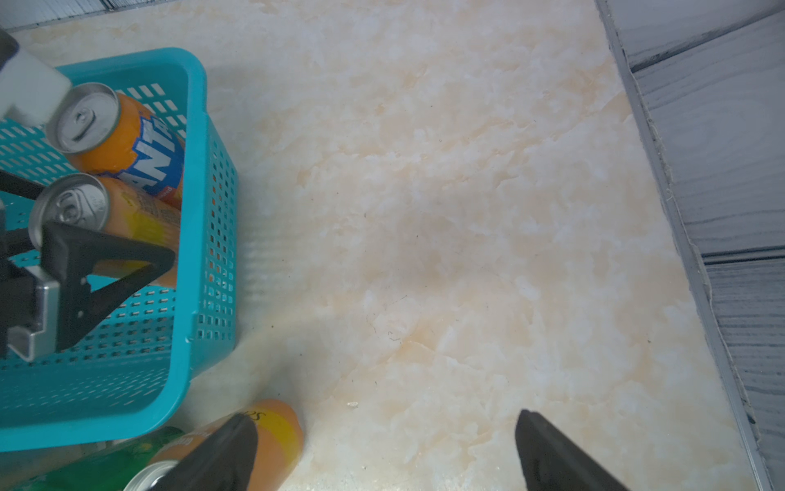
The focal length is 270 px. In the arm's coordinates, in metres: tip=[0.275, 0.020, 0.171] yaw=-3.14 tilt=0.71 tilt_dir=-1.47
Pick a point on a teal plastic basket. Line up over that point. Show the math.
Teal plastic basket: pixel (107, 389)
Going straight down, the gripper lands at: (403, 365)
Offset right in the picture ≈ -0.226 m
Offset up in the picture ≈ -0.015 m
Picture right, in the arm's axes = (cos(yaw), sin(yaw)) = (cos(-3.14), sin(-3.14)) = (-1.000, -0.002)
Picture up, in the arm's axes = (-sin(yaw), cos(yaw)) = (0.002, -1.000)
Move = offset right × picture right + offset up × picture up = -0.226 × (-1.000, -0.002) + (-0.015) × (0.002, -1.000) = (0.226, 0.015) m
Goal = tip + move = (0.275, 0.020) + (0.226, 0.015) = (0.501, 0.035) m
Distance to move = √(0.226² + 0.015²) = 0.226 m
Already lined up (within 0.02 m)? 0.226 ≥ 0.02, so no
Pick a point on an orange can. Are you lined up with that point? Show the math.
Orange can: pixel (107, 134)
Going straight down, the gripper lands at: (403, 365)
Offset right in the picture ≈ -0.199 m
Offset up in the picture ≈ 0.148 m
Picture right, in the arm's axes = (cos(yaw), sin(yaw)) = (cos(-3.14), sin(-3.14)) = (-1.000, -0.002)
Picture up, in the arm's axes = (-sin(yaw), cos(yaw)) = (0.002, -1.000)
Move = offset right × picture right + offset up × picture up = -0.199 × (-1.000, -0.002) + 0.148 × (0.002, -1.000) = (0.199, -0.148) m
Goal = tip + move = (0.275, 0.020) + (0.199, -0.148) = (0.474, -0.128) m
Distance to move = √(0.199² + (-0.148)²) = 0.248 m
Lined up (within 0.02 m)? 0.248 ≥ 0.02, so no
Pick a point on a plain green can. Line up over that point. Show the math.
Plain green can: pixel (104, 471)
Going straight down, the gripper lands at: (403, 365)
Offset right in the picture ≈ -0.198 m
Offset up in the picture ≈ -0.059 m
Picture right, in the arm's axes = (cos(yaw), sin(yaw)) = (cos(-3.14), sin(-3.14)) = (-1.000, -0.002)
Picture up, in the arm's axes = (-sin(yaw), cos(yaw)) = (0.002, -1.000)
Move = offset right × picture right + offset up × picture up = -0.198 × (-1.000, -0.002) + (-0.059) × (0.002, -1.000) = (0.198, 0.059) m
Goal = tip + move = (0.275, 0.020) + (0.198, 0.059) = (0.473, 0.079) m
Distance to move = √(0.198² + 0.059²) = 0.207 m
Already lined up (within 0.02 m)? 0.207 ≥ 0.02, so no
